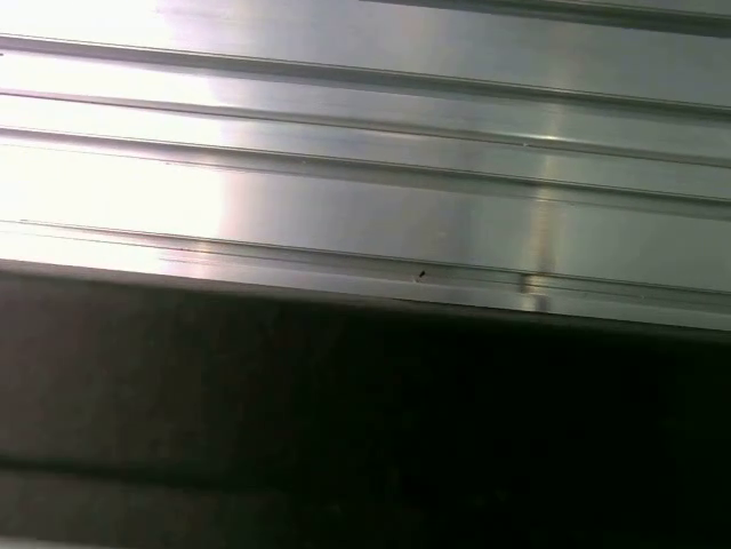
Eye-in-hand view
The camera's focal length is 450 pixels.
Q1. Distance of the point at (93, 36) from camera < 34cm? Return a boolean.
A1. True

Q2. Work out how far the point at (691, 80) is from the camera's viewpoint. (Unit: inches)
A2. Approximately 7.6in

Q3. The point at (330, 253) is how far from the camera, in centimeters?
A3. Approximately 20.3cm

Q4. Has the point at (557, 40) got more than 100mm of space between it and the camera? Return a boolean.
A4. True

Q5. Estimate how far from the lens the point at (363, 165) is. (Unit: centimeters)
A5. Approximately 20.1cm

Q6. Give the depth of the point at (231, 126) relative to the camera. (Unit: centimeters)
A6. Approximately 19.8cm

